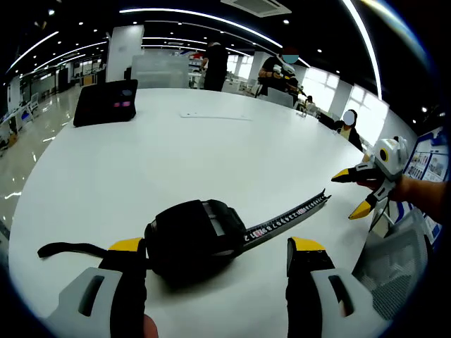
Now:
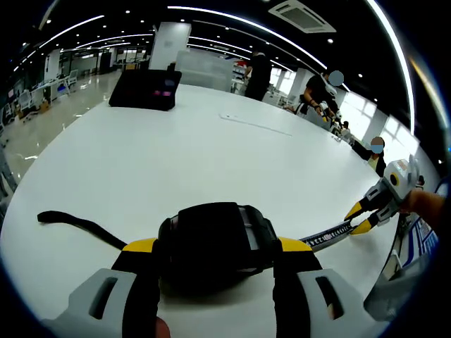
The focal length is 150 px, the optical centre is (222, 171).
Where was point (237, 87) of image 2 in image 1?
[196, 80]
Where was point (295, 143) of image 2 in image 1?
[258, 127]
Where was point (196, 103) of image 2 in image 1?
[156, 107]
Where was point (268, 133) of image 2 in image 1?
[230, 122]
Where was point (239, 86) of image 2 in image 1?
[198, 79]
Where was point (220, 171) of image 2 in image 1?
[189, 170]
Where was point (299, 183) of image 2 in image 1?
[266, 166]
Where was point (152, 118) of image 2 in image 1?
[117, 131]
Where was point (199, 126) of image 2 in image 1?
[162, 130]
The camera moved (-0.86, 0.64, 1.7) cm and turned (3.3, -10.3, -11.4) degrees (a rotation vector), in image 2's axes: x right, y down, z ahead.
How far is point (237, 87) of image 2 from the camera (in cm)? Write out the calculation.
In image 1: (196, 80)
Lens distortion: too large to triangulate
Depth by eye ~ 275.8 cm
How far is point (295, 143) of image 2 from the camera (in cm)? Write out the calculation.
In image 1: (258, 127)
Lens distortion: too large to triangulate
Depth by eye ~ 49.9 cm
